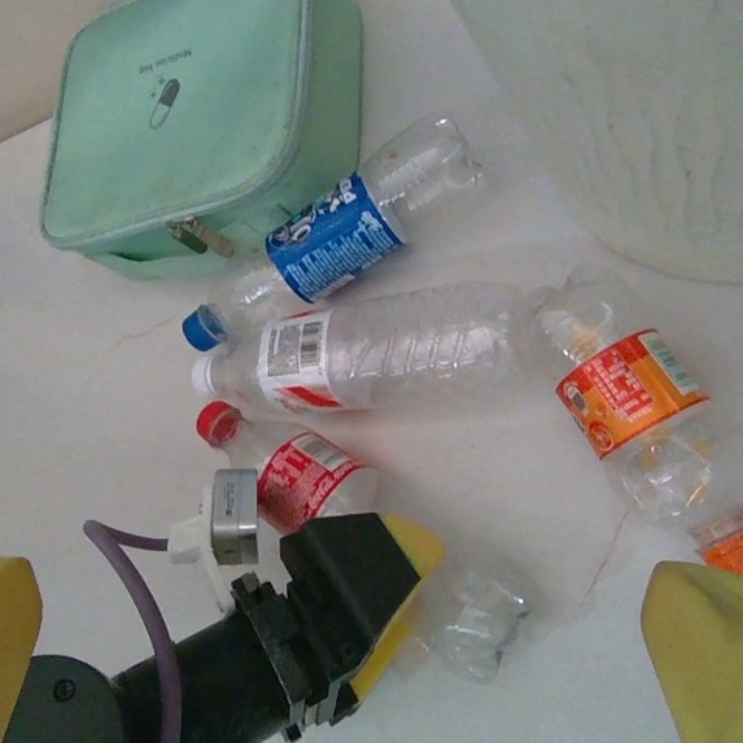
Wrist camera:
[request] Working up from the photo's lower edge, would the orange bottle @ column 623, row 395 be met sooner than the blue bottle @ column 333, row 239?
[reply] Yes
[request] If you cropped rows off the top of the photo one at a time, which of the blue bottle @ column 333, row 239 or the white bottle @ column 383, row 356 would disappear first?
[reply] The blue bottle
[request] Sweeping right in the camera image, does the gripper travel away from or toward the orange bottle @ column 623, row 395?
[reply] Toward
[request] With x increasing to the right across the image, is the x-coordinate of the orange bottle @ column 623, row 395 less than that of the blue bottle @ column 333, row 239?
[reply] No
